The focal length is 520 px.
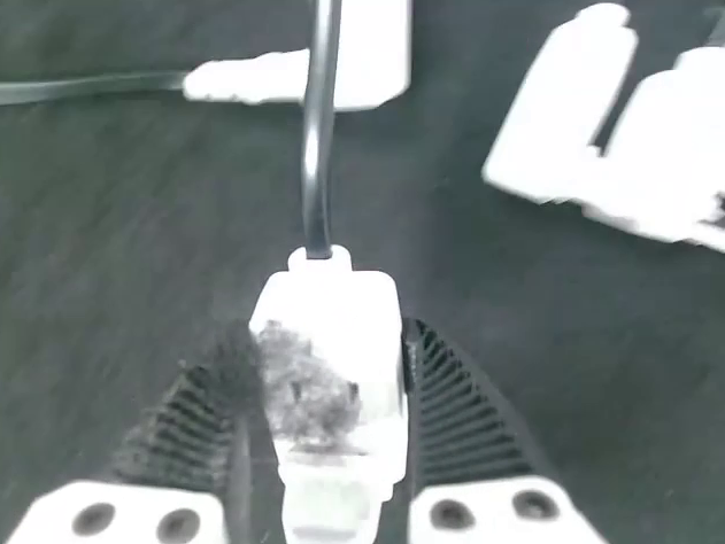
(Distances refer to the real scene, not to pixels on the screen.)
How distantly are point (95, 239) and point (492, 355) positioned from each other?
0.15m

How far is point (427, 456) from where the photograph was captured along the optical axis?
0.293 feet

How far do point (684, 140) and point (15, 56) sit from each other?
0.21 meters

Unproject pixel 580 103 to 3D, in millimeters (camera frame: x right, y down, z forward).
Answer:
(64, -49, 154)

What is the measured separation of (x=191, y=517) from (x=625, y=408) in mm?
192

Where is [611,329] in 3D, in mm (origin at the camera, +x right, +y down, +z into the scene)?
(96, 22, 204)

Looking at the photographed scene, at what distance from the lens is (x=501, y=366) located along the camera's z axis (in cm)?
20.7

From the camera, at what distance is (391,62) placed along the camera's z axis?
16.6 centimetres

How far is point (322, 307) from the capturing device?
11.5 centimetres

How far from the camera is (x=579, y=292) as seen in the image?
199mm

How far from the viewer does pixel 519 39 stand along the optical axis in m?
0.17

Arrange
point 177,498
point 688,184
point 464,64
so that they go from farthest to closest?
point 464,64, point 688,184, point 177,498

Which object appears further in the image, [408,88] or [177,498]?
[408,88]

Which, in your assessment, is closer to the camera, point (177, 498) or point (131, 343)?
point (177, 498)

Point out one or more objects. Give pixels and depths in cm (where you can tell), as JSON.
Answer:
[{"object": "white two-prong plug", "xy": [325, 300], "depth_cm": 11.6}, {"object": "white angled connector", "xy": [344, 60]}]

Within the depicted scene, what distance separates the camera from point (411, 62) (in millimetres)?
174

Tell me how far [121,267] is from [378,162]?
0.10 meters

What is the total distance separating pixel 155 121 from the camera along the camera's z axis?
0.571 ft
